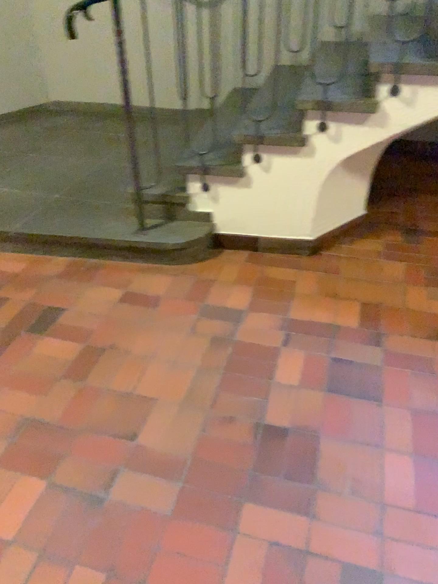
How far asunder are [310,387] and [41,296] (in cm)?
136

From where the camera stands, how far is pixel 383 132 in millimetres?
2193

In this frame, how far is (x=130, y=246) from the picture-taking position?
256 cm

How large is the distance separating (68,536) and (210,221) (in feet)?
5.48

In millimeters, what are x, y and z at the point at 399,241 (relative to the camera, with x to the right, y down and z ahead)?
(1024, -248, 2732)

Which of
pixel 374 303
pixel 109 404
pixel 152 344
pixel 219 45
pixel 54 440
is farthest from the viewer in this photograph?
pixel 219 45

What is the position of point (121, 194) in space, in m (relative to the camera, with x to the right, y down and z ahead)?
(-0.59, -0.56, 2.93)

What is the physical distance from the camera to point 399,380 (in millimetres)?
1866

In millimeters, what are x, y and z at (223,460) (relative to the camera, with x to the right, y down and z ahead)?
(18, 578, 1595)

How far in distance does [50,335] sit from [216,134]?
158 centimetres

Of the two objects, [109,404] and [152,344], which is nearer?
[109,404]

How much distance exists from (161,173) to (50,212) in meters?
0.68

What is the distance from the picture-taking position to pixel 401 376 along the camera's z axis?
1.89 metres

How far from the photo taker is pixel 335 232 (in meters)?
2.84

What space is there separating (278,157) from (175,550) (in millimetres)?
1752

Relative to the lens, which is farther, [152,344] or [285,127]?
[285,127]

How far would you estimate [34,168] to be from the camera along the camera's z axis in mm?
3352

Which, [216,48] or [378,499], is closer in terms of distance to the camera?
[378,499]

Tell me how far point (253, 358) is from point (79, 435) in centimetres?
73

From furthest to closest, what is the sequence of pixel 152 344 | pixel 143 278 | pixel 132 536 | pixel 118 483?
pixel 143 278
pixel 152 344
pixel 118 483
pixel 132 536

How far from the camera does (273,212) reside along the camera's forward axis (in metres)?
2.56

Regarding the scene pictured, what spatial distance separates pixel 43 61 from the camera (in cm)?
427

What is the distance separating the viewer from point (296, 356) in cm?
200
